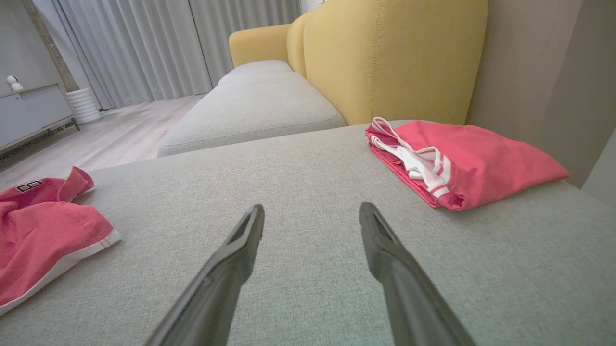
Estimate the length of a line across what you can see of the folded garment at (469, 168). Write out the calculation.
True size ≈ 22.2 cm
Opposite edges: (381, 160), (567, 177)
Size in pixels = sqrt((567 - 381)^2 + (177 - 160)^2) = 187 px
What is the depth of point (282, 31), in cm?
250.9
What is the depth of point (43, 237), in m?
0.206
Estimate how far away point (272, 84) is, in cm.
107.3
